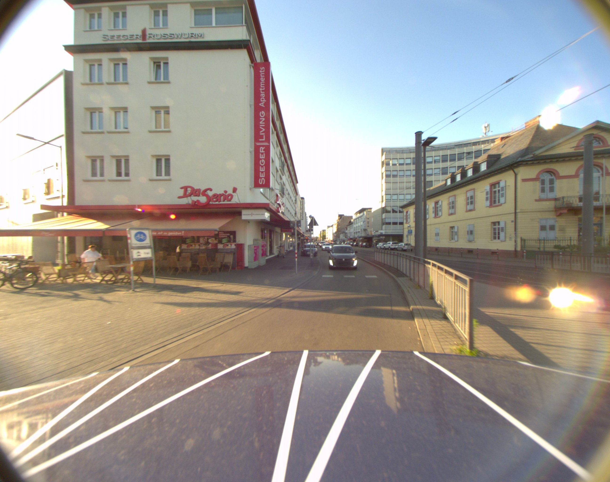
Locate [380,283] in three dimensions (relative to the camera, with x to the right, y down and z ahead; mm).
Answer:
(3187, 1687, 9145)

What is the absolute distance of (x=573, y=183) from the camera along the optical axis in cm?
1864

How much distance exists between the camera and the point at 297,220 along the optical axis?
5133 cm

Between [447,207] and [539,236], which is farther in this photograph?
[447,207]

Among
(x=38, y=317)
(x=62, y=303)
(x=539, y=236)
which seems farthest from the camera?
(x=539, y=236)

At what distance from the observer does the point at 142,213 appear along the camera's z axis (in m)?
11.6

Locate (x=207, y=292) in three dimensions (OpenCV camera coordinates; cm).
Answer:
(-345, 171, 752)

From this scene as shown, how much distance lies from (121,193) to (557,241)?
33.9 meters

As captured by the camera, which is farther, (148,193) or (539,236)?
(539,236)

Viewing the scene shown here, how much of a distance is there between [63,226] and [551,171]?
35266mm

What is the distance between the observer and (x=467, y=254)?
2567 cm

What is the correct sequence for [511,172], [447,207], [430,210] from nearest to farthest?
1. [511,172]
2. [447,207]
3. [430,210]

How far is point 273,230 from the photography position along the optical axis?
68.0ft

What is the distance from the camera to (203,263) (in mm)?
10052

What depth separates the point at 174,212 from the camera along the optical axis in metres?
11.6

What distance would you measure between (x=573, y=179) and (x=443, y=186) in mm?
15263

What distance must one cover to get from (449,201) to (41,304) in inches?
1480

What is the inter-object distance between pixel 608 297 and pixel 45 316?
15.2 m

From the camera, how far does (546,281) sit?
8.57 metres

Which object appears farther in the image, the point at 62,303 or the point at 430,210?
the point at 430,210

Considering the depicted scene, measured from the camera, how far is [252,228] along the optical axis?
1350cm

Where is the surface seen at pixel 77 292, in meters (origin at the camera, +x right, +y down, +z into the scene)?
(-8.40, 1.78, 7.85)

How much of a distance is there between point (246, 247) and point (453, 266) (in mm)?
13195
